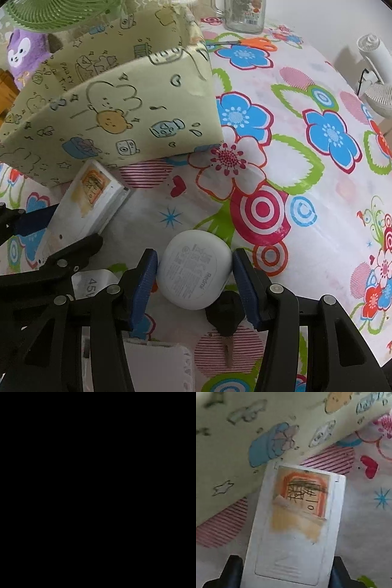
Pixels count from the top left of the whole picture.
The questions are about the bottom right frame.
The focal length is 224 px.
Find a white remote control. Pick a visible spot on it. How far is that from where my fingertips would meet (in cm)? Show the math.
Where the fingertips would meet: at (282, 561), depth: about 13.1 cm
White remote control: at (293, 565), depth: about 10.6 cm
Ahead = object depth - fingertip depth = 10.6 - 13.1 = -2.5 cm
Right of the fingertips: about 0.6 cm
Down from the fingertips: about -0.4 cm
Distance = sqrt(ahead^2 + right^2 + down^2) = sqrt((-2.5)^2 + 0.6^2 + (-0.4)^2) = 2.6 cm
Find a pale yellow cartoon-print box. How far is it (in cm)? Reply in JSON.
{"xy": [222, 423], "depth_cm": 7.3}
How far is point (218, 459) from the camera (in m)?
0.090
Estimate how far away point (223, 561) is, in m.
0.142
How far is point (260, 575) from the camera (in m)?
0.104
